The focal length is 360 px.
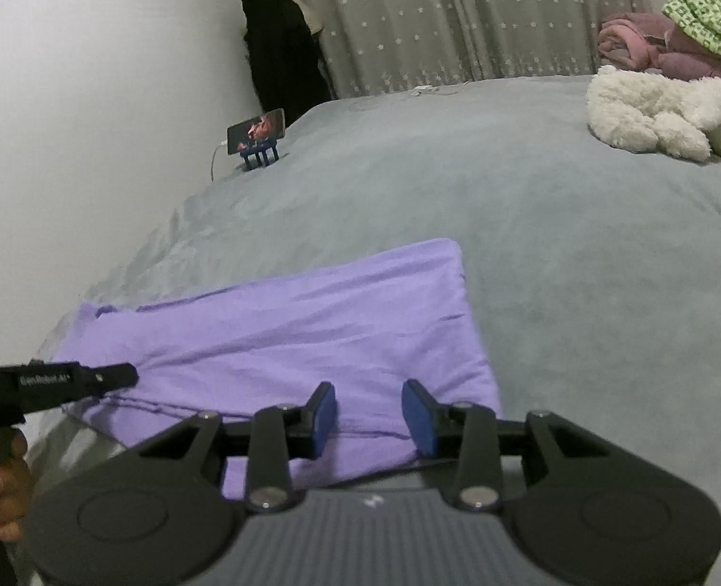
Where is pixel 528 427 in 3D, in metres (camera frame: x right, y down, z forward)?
(0.044, 0.035, 0.081)

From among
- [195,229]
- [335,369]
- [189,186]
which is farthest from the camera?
[189,186]

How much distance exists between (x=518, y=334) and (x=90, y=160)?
139.5cm

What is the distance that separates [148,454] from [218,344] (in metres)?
0.167

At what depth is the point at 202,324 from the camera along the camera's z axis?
0.842 feet

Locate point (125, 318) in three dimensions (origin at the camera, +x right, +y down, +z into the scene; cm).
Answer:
(-24.1, 2.3, 30.6)

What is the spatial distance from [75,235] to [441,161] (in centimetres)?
115.1

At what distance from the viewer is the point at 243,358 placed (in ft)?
0.705

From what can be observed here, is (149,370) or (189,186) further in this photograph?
(189,186)

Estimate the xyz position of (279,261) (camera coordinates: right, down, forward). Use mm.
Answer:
(-73, -29, 316)

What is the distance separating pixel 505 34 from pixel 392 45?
71.1 cm

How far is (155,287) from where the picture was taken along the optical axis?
1.194 feet

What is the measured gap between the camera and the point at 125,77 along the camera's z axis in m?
1.035

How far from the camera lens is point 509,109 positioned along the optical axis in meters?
0.610

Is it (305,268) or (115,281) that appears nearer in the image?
(305,268)

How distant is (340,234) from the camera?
1.070 ft

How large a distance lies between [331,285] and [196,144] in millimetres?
1636

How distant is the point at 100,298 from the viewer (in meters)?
0.393

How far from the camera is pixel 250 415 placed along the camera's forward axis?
0.576 ft

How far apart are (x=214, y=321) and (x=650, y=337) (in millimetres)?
287

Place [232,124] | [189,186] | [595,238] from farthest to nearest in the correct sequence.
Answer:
[232,124] > [189,186] > [595,238]

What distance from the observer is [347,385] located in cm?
17.1

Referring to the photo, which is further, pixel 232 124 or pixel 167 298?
pixel 232 124
